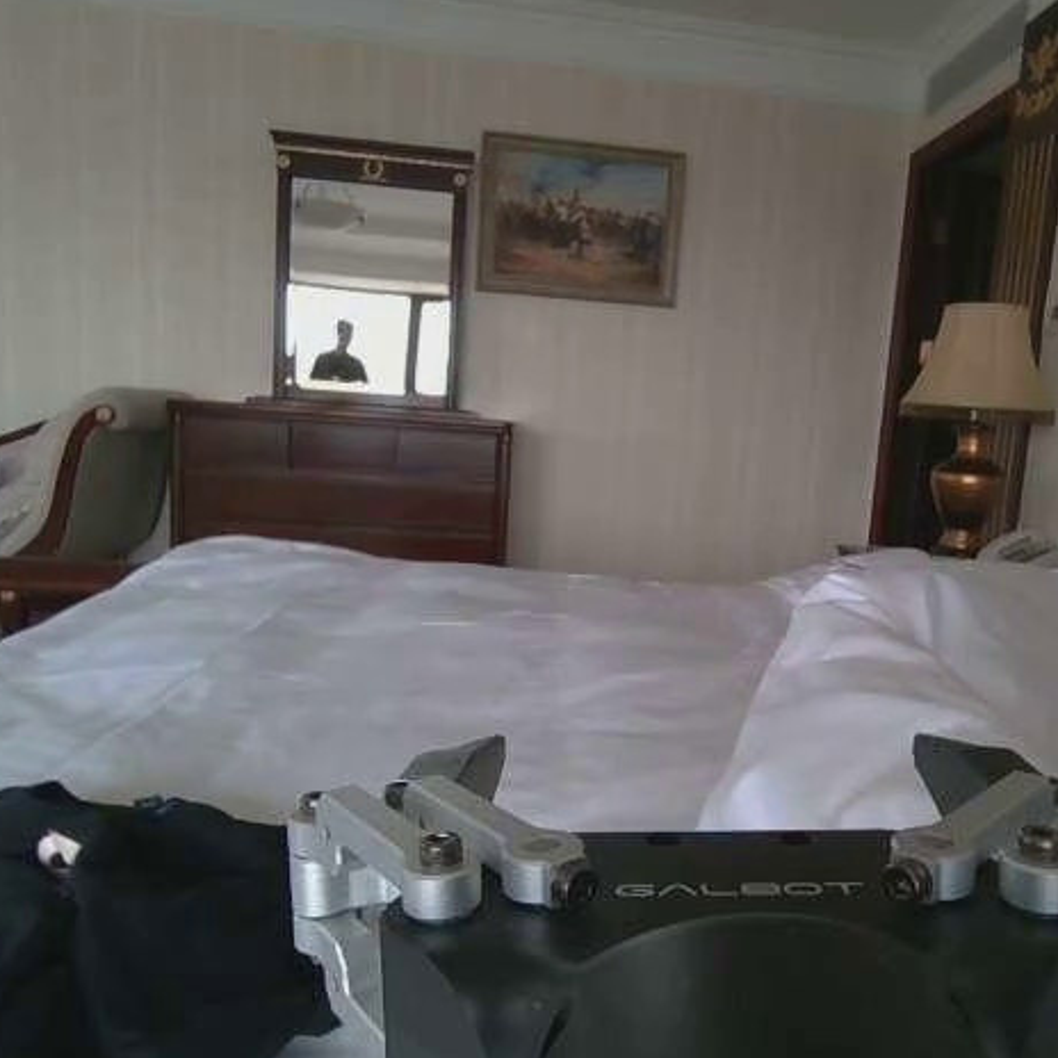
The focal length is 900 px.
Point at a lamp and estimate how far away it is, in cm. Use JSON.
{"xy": [981, 370], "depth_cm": 247.1}
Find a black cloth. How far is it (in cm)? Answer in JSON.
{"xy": [144, 963], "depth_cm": 43.2}
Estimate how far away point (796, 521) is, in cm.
392.3
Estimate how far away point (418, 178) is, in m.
3.44
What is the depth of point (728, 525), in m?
3.88
